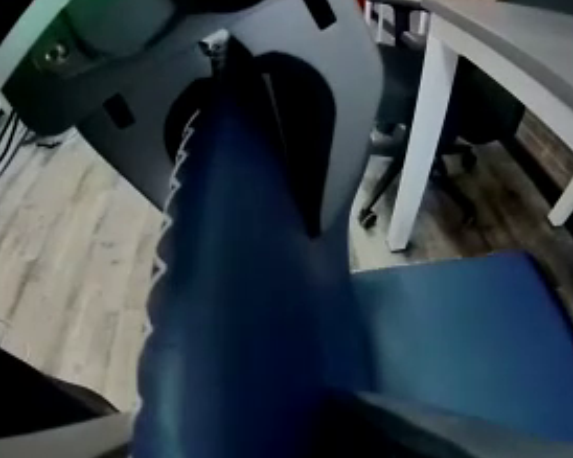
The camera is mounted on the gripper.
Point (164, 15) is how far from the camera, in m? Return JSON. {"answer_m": 0.067}
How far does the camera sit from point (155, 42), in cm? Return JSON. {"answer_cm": 7.5}
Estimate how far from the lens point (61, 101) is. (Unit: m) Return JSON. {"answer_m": 0.077}
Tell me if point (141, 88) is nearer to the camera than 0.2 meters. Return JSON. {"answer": true}
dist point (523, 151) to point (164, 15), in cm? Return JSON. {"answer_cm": 160.7}
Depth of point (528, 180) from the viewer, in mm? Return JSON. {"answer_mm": 1166}
